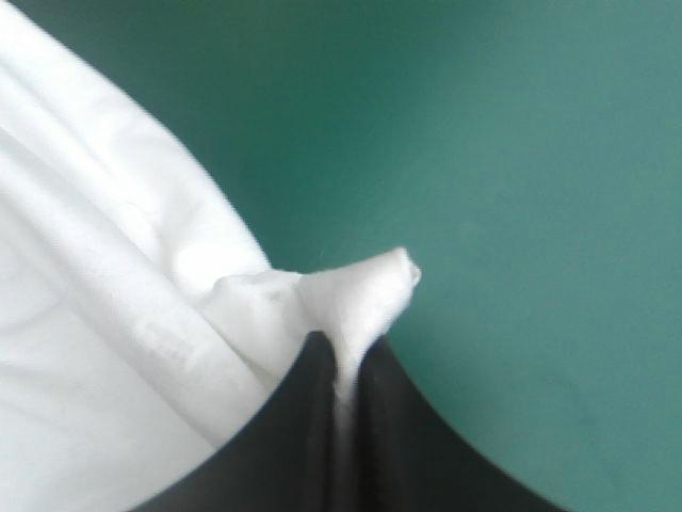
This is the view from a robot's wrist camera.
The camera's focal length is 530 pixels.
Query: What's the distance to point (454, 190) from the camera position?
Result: 25.0 cm
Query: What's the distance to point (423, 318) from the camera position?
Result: 24.2 cm
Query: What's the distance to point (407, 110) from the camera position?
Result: 26.0 cm
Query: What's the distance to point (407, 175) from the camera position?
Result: 25.4 cm
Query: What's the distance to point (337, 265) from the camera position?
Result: 25.0 cm
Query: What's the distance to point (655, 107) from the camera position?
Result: 24.7 cm
